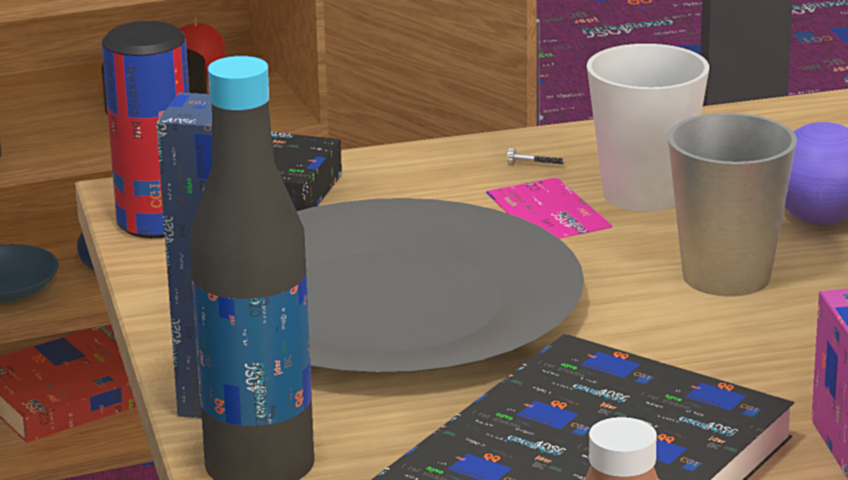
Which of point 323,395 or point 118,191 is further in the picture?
point 118,191

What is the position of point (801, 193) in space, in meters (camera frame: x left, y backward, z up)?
(-0.241, -1.550, 0.030)

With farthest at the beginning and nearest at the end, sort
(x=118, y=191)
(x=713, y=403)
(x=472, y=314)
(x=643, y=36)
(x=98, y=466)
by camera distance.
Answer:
(x=643, y=36) > (x=98, y=466) > (x=118, y=191) > (x=472, y=314) > (x=713, y=403)

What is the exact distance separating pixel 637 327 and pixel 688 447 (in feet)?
0.592

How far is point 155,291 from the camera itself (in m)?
1.514

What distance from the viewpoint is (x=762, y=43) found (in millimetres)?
3143

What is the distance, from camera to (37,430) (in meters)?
2.654

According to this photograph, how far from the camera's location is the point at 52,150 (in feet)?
8.184

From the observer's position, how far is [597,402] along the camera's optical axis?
4.376 feet

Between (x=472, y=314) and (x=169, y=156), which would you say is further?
(x=472, y=314)

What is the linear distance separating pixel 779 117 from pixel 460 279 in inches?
13.65

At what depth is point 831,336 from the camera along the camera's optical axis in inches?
51.35

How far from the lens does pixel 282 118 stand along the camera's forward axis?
255.9 cm

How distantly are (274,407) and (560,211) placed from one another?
38.2cm

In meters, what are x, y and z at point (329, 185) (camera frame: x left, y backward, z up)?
(0.064, -1.641, 0.037)

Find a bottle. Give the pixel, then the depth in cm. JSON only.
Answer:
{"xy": [250, 293], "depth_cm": 124.9}

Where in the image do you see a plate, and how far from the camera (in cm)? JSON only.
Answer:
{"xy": [429, 283], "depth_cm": 150.8}

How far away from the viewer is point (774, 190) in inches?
57.56

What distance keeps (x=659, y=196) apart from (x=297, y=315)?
0.403 metres
